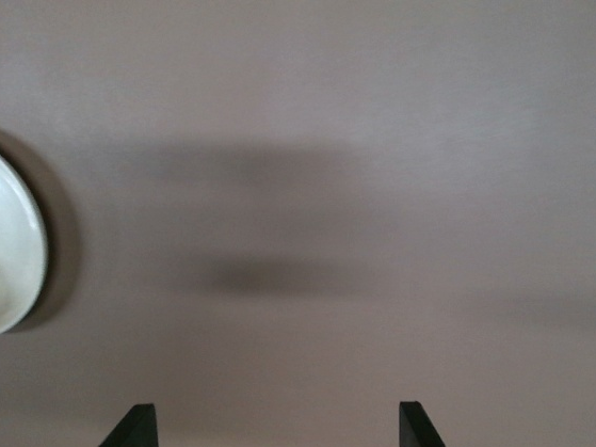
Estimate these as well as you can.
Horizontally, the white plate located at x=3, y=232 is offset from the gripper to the left.
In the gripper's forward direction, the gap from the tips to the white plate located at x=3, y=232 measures 20.9 centimeters.
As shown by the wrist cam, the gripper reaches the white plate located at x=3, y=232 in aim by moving up.
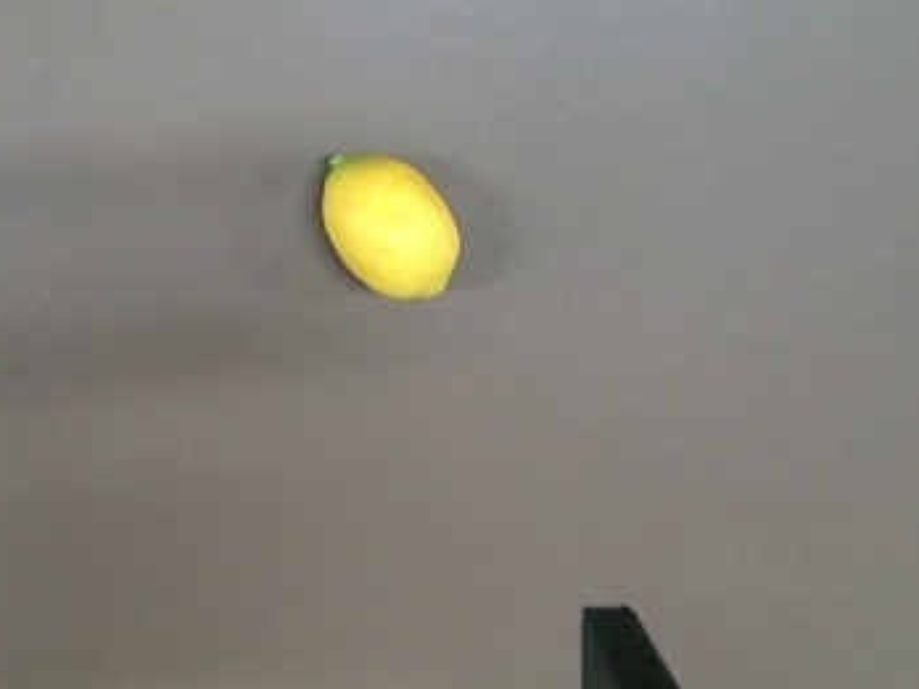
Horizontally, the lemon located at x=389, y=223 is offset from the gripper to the right.
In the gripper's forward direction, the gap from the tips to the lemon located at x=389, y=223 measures 36.8 centimeters.
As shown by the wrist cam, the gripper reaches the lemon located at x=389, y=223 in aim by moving up.
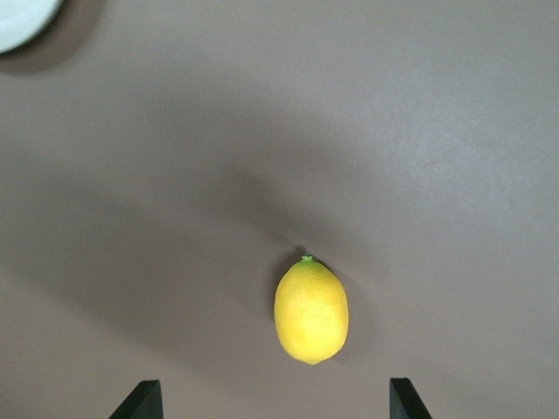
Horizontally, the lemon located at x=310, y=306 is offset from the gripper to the right.
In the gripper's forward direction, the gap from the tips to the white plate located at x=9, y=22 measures 19.1 centimeters.
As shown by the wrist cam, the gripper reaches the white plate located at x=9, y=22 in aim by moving up.
